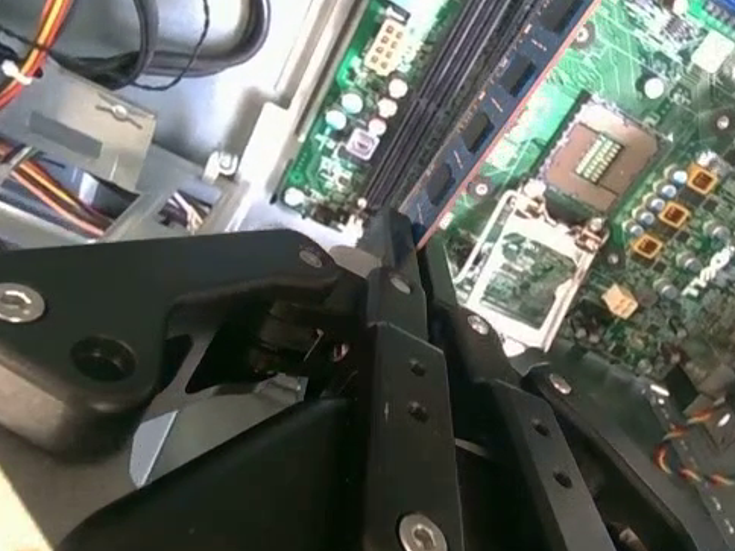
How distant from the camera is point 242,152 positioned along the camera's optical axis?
279 millimetres

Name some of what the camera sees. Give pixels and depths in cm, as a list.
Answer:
- CPU socket (603, 161): 26.1 cm
- ram (520, 76): 14.4 cm

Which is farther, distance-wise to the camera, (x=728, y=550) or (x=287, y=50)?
(x=287, y=50)

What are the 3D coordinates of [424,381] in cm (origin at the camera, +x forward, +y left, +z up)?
(9.0, -0.9, -1.6)

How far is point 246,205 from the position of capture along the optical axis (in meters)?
0.29

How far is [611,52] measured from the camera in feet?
0.78

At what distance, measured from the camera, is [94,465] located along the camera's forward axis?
68mm

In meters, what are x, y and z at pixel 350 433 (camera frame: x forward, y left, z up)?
(0.082, 0.002, -0.021)

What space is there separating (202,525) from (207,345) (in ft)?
0.13

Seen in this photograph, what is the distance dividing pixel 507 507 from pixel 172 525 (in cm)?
4.3

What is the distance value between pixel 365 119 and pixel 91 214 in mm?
127

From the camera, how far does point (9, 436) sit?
0.07 meters

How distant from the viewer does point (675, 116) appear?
0.25m

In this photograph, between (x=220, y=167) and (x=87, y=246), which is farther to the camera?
(x=220, y=167)

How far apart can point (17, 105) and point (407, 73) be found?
14.5 cm

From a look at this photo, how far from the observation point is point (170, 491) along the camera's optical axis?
0.06m

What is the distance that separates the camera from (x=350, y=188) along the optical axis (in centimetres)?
27.2

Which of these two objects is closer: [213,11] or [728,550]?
[728,550]
